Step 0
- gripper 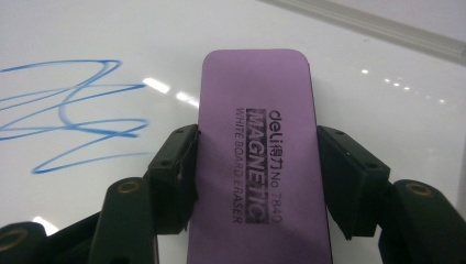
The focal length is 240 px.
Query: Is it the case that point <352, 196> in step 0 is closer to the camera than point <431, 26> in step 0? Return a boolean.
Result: true
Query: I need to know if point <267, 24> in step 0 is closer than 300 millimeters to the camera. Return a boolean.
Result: true
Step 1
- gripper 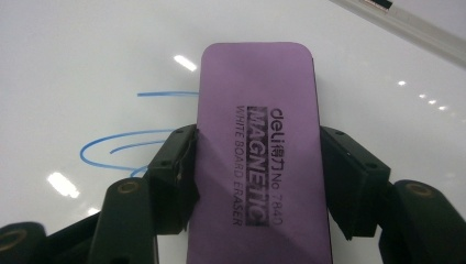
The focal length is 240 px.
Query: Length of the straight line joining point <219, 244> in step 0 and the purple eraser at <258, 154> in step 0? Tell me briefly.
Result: Around 33 millimeters.
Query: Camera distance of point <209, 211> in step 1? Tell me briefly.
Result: That's 80 millimeters.
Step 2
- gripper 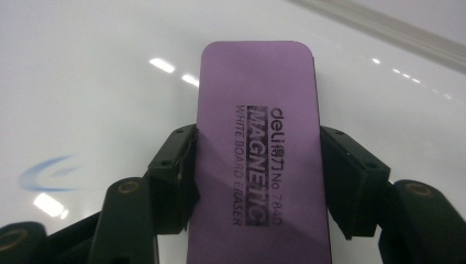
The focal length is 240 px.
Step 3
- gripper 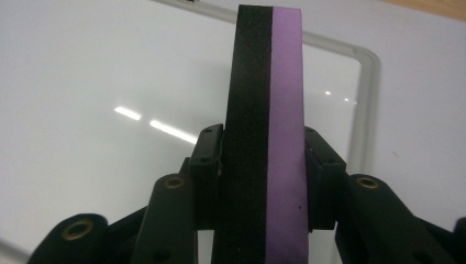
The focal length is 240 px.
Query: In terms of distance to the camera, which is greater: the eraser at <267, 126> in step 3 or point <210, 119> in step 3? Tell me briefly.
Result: Point <210, 119> in step 3 sits farther back.
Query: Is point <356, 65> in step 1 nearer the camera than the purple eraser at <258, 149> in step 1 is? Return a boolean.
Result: false
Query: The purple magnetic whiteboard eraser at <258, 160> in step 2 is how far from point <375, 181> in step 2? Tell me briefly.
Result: Roughly 35 millimeters.
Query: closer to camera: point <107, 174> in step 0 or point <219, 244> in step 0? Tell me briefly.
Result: Should be point <219, 244> in step 0.
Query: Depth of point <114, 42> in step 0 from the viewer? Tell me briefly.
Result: Around 156 millimeters.
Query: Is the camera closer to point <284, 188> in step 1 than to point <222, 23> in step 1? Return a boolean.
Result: true
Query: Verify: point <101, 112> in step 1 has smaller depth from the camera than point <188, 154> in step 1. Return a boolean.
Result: false
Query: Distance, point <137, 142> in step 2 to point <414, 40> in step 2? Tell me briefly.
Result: Best guess: 171 millimeters.
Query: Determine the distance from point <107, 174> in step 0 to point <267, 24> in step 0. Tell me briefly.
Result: 133 millimeters or so.
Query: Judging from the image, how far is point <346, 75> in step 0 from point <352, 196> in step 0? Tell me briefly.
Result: Just about 96 millimeters.
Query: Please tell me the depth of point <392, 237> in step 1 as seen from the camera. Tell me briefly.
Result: Estimated at 62 millimeters.
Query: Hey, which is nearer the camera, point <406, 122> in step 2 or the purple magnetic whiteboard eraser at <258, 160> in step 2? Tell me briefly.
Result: The nearer one is the purple magnetic whiteboard eraser at <258, 160> in step 2.
